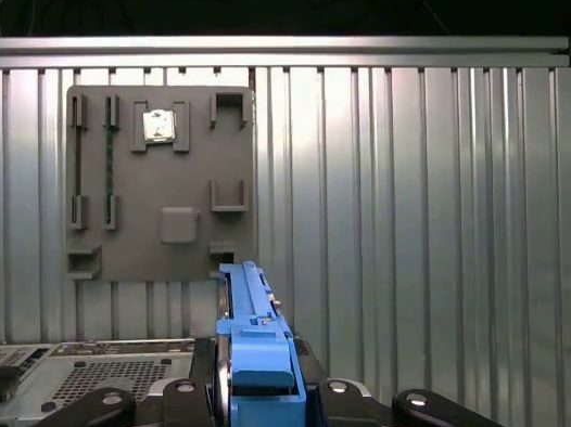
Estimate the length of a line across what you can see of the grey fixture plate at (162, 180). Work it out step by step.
Actual size: about 21.9 cm
Opposite edges: (161, 86), (161, 281)
Size in the image = 281 - 86 = 195 px
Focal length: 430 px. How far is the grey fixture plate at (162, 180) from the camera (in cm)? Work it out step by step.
Depth = focal length * actual size / size in the image = 430 * 21.9 / 195 = 48.3 cm
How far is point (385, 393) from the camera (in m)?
0.49
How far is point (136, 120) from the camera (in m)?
0.47
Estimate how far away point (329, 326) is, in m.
0.49
